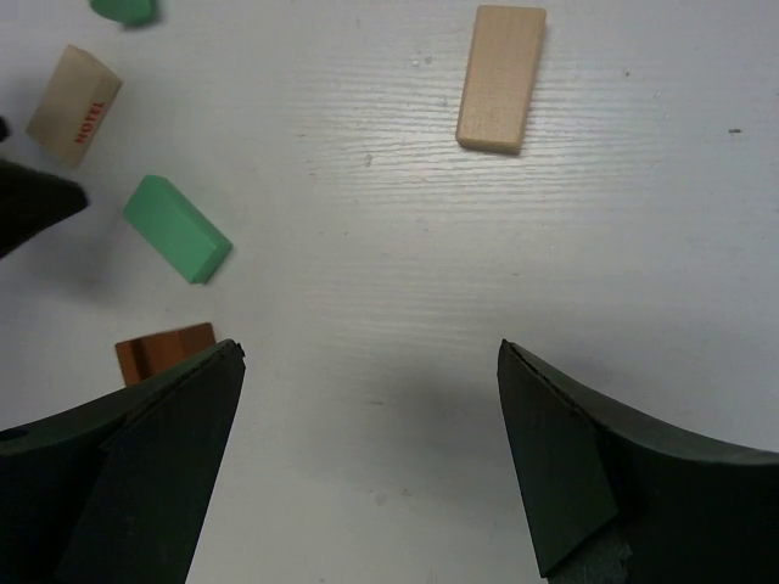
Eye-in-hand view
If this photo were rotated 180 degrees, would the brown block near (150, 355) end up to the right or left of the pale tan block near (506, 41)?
right
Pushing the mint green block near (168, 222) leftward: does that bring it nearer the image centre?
no
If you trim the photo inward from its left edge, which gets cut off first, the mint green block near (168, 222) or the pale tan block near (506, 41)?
the mint green block
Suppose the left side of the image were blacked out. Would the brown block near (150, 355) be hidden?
yes
